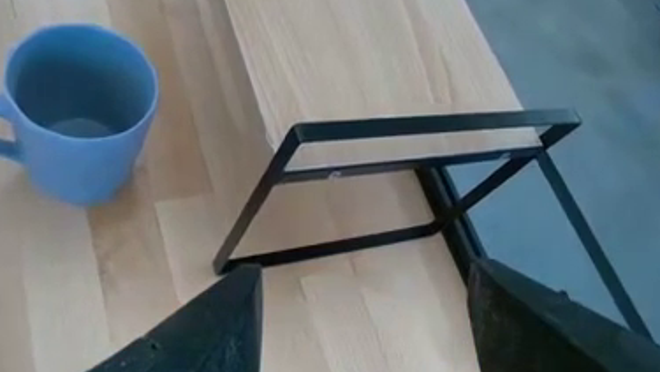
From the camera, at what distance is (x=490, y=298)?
0.096 m

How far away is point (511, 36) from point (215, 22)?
209.6cm

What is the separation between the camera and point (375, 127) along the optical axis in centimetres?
29.9

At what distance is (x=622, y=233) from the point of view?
6.668 feet

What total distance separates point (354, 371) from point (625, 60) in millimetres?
2688

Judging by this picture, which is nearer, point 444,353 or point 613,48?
point 444,353

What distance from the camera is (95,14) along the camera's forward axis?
48.1 centimetres

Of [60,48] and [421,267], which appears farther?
[421,267]

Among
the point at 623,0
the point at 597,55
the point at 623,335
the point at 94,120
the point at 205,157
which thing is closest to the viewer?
the point at 623,335

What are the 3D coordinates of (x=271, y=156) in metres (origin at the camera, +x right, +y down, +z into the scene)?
(-0.031, -0.016, 0.304)

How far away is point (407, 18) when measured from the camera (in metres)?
0.406

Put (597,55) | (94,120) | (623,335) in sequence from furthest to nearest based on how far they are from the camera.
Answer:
(597,55)
(94,120)
(623,335)

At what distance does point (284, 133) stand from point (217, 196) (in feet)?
0.501

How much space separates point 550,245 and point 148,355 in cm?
194.1

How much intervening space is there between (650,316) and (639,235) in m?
0.313

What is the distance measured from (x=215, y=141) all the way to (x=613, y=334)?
416 millimetres

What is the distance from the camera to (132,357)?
68 millimetres

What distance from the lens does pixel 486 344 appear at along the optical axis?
98 mm

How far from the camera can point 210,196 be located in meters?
0.442

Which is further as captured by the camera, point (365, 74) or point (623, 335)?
point (365, 74)

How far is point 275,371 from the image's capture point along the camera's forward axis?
396 millimetres

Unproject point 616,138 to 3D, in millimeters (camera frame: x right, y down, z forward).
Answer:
(1138, -189, 2316)

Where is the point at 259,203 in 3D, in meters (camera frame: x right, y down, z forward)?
(-0.041, 0.010, 0.332)
